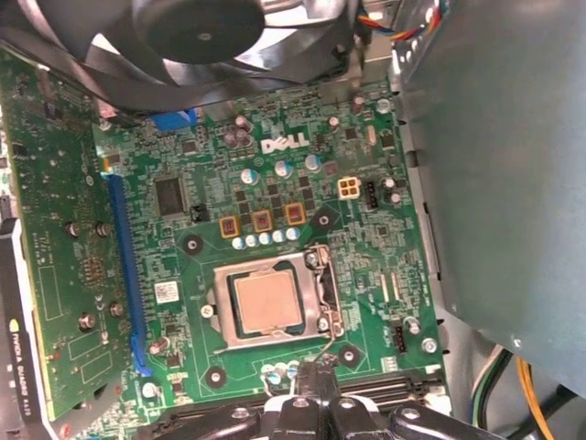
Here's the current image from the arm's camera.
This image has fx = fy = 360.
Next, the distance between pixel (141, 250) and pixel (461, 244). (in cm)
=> 17.0 centimeters
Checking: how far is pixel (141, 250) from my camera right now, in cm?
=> 20.8 centimeters
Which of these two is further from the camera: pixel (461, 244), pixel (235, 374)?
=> pixel (235, 374)
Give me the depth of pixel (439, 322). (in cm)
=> 20.5 centimeters
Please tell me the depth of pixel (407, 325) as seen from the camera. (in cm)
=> 19.2 centimeters
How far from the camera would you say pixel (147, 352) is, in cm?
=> 20.5 centimeters
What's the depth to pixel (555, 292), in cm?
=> 10.1 centimeters
